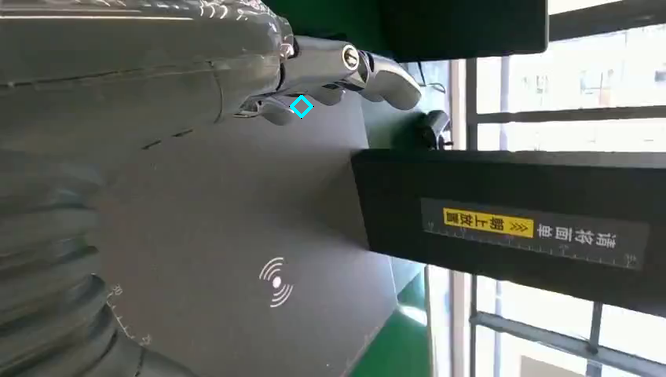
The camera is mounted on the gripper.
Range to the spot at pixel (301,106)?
178 millimeters

